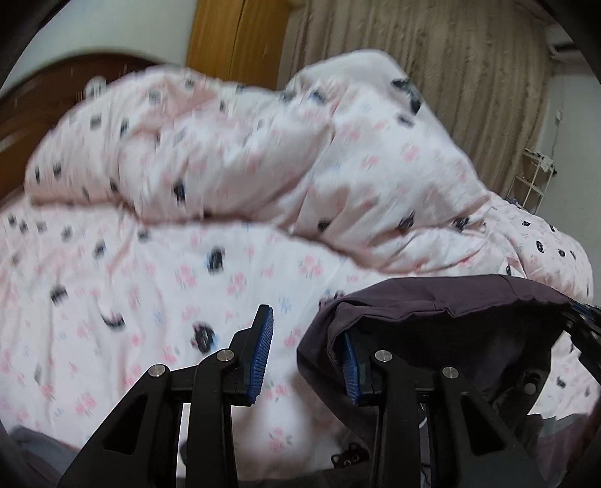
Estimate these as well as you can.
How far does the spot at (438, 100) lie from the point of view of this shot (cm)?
124.3cm, roughly.
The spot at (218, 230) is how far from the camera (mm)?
303mm from the camera.
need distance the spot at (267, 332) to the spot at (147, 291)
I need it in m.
Just about 0.202m.
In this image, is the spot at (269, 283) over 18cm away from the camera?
yep
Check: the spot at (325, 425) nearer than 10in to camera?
yep
